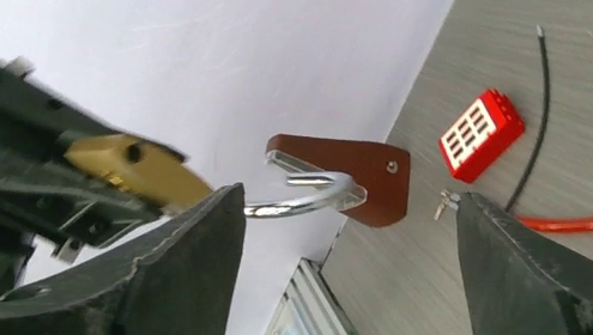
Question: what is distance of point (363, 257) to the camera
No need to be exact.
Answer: Approximately 78 cm.

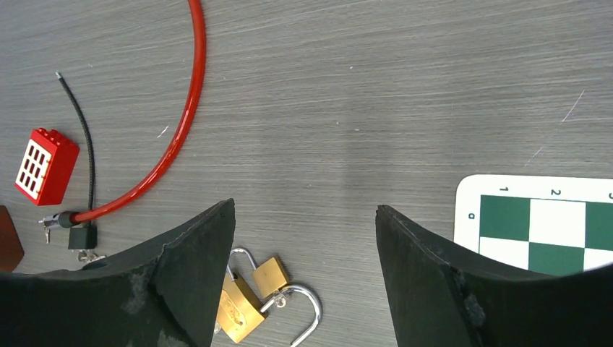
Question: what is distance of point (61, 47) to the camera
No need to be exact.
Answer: Approximately 49 cm.

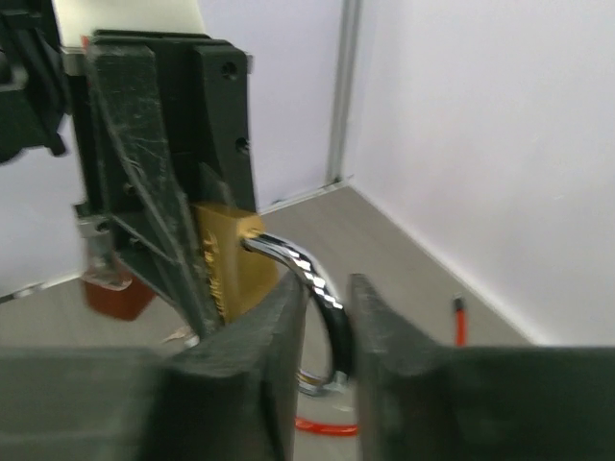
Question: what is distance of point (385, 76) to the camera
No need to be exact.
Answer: Approximately 78 cm.

